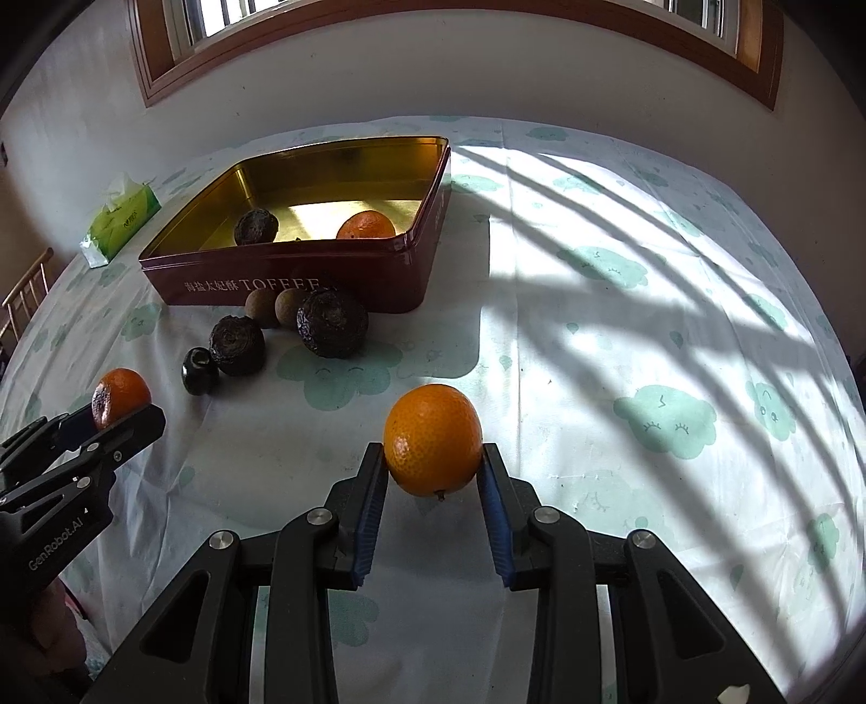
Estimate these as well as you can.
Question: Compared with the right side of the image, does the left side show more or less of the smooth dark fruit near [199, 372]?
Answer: More.

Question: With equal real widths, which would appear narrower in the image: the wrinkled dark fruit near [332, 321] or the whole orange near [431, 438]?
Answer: The wrinkled dark fruit.

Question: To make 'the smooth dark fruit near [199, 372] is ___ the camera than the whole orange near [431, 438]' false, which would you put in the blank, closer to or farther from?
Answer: Closer to.

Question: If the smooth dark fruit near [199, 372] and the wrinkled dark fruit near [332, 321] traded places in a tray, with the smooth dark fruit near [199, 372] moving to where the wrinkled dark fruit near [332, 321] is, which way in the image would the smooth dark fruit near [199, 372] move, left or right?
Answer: Right.

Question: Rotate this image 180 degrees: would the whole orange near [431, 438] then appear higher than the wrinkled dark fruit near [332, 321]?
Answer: Yes.

